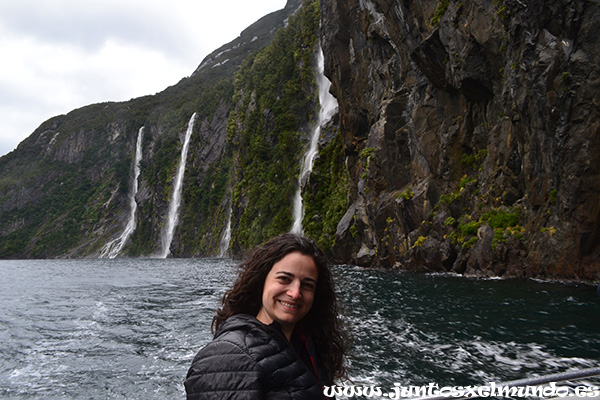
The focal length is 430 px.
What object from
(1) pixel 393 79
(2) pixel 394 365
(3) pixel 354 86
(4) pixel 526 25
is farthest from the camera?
(3) pixel 354 86

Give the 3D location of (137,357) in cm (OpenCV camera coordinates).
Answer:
(-308, 299, 810)

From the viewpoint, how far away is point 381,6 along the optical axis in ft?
82.2

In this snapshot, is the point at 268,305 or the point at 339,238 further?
the point at 339,238

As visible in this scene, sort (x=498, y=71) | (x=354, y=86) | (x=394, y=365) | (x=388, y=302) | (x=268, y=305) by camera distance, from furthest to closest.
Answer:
(x=354, y=86), (x=498, y=71), (x=388, y=302), (x=394, y=365), (x=268, y=305)

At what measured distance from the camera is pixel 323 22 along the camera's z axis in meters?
34.9

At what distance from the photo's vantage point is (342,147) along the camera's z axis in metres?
35.4

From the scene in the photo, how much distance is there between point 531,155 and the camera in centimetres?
1589

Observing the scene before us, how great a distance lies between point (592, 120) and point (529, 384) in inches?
544

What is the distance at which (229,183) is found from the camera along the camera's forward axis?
69250 millimetres

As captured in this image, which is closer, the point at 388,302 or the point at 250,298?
the point at 250,298

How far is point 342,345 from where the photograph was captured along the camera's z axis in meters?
2.79

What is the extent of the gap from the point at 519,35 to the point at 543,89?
8.91ft

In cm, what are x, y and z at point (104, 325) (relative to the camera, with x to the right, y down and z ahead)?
(-525, 337, 1147)

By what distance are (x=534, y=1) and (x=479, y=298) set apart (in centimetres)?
1048

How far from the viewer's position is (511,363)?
6363 mm

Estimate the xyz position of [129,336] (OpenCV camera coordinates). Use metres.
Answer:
(-3.99, 3.20, 9.99)

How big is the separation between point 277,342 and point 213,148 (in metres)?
77.4

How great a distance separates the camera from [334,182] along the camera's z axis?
36.0 metres

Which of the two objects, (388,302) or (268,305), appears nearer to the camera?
(268,305)

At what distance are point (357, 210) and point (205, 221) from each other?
154 feet

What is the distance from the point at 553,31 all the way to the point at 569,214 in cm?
611

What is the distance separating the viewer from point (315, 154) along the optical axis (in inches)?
1580
